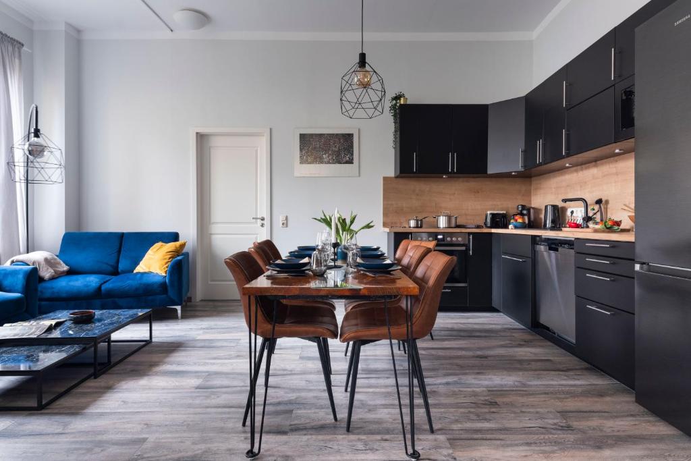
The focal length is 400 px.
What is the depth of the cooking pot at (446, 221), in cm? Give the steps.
Endpoints: (433, 217), (457, 217)
Real span ≈ 27.6 cm
Apparent span = 457 − 433 = 24 px
Distance from the camera = focal length × real span ÷ apparent span = 400 × 27.6 ÷ 24 = 460.0 cm
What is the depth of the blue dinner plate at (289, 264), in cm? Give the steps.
Endpoints: (270, 264), (309, 263)
Real span ≈ 19.9 cm
Apparent span = √((309 − 270)² + (264 − 263)²) = 39 px
Distance from the camera = focal length × real span ÷ apparent span = 400 × 19.9 ÷ 39 = 204.1 cm
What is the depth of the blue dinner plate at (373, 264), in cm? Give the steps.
Endpoints: (356, 264), (396, 264)
Real span ≈ 20.3 cm
Apparent span = 396 − 356 = 40 px
Distance from the camera = focal length × real span ÷ apparent span = 400 × 20.3 ÷ 40 = 203.0 cm
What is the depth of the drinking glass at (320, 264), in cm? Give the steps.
Endpoints: (319, 249), (318, 276)
Real span ≈ 13.5 cm
Apparent span = √((319 − 318)² + (276 − 249)²) = 27 px
Distance from the camera = focal length × real span ÷ apparent span = 400 × 13.5 ÷ 27 = 200.0 cm
